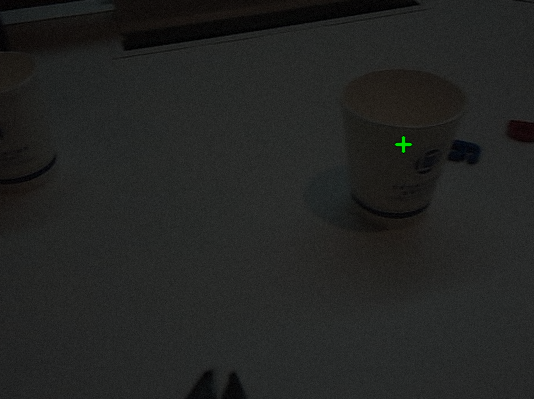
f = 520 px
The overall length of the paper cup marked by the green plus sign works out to 10.0 cm.
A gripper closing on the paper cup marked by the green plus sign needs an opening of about 6.3 cm.
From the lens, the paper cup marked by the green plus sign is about 29.2 cm away.
